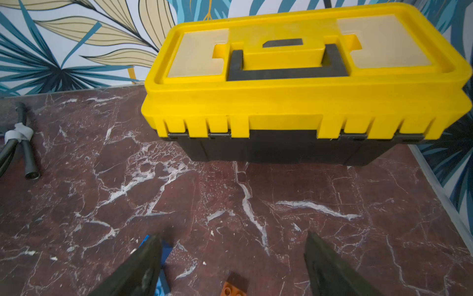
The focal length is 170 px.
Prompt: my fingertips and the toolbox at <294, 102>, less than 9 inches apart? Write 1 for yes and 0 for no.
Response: 1

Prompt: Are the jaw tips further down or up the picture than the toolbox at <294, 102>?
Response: down

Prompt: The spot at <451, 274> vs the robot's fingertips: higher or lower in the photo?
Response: lower

